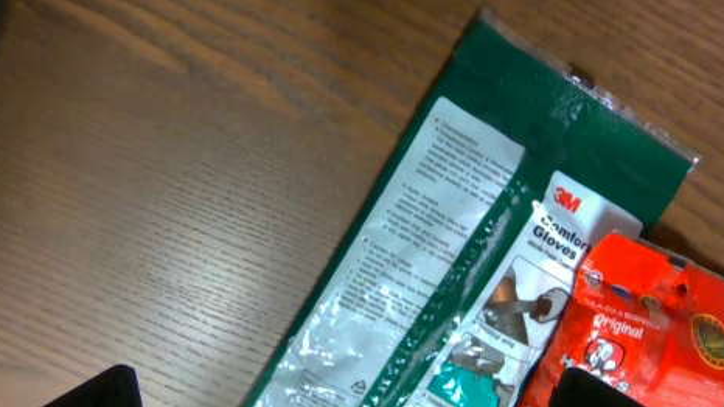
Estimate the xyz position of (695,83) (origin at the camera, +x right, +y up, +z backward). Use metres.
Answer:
(0.169, 0.061, -0.263)

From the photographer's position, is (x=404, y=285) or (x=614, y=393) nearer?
(x=614, y=393)

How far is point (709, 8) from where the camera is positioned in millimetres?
257

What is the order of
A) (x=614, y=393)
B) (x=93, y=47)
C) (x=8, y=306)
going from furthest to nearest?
(x=8, y=306) > (x=93, y=47) > (x=614, y=393)

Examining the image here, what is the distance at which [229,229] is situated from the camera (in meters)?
0.260

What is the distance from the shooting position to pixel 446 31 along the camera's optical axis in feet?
0.818

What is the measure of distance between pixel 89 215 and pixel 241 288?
0.284 ft

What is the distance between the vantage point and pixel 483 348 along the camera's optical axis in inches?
10.39

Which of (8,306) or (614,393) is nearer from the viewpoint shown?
(614,393)

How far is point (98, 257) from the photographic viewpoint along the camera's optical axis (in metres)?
0.258

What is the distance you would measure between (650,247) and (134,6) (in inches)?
11.03

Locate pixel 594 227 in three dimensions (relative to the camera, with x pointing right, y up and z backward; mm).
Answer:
(118, -12, -261)

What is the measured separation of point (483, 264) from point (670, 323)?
98 mm

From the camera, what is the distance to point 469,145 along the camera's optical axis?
251 millimetres

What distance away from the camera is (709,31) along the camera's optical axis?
0.849 ft

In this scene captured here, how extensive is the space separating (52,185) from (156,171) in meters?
0.054

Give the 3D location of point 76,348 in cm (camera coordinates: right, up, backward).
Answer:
(-15.6, -7.9, -26.6)

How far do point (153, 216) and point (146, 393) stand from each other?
4.03 inches

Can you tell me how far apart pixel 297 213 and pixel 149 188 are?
0.250ft

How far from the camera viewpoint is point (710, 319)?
10.42 inches

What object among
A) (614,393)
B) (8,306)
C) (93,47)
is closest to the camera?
(614,393)

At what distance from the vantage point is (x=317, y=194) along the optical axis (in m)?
0.260
